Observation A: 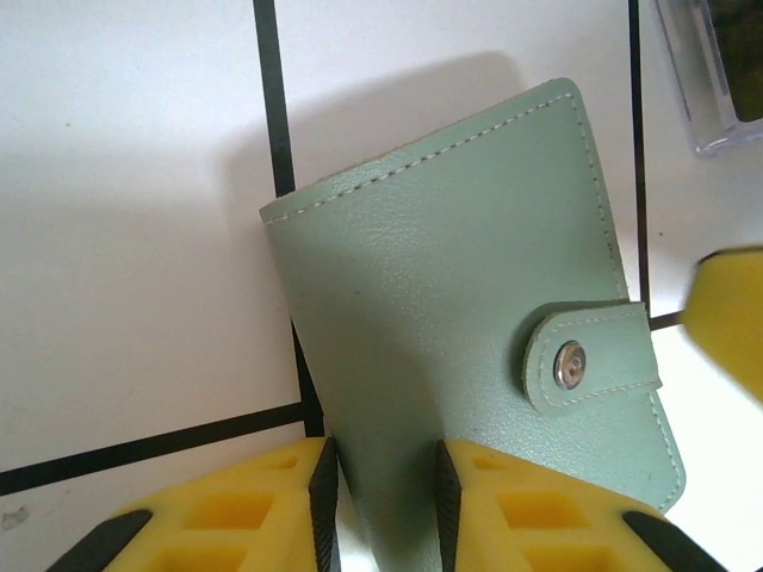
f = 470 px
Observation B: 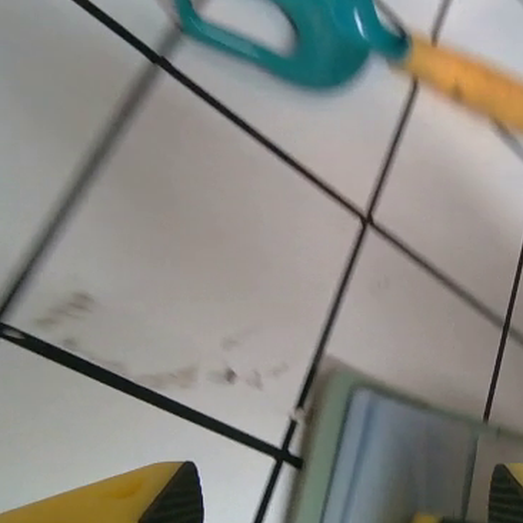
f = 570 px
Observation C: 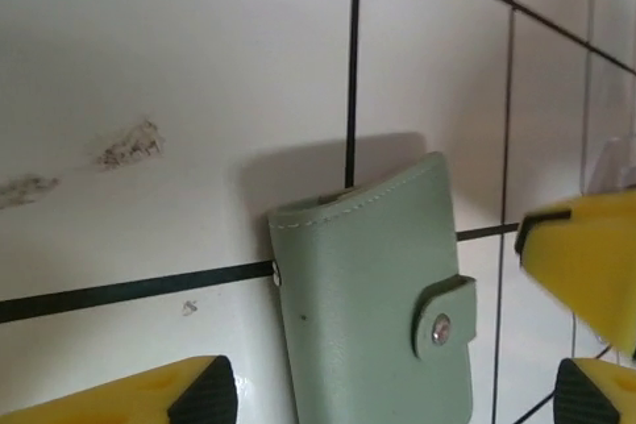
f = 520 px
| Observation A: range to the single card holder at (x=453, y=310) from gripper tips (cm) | 3.3 |
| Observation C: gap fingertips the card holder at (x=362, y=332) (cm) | 4.6 |
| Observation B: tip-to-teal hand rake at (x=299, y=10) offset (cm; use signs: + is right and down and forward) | (-1.7, -7.0, 17.6) |
